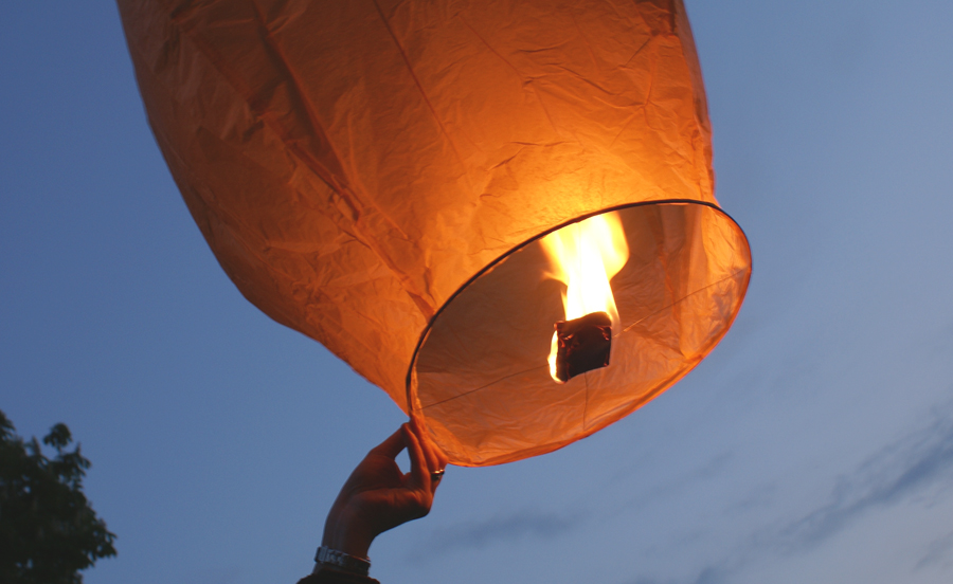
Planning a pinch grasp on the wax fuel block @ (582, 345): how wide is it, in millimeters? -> 64 millimeters
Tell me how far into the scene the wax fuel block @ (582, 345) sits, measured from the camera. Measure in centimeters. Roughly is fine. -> 80 centimeters
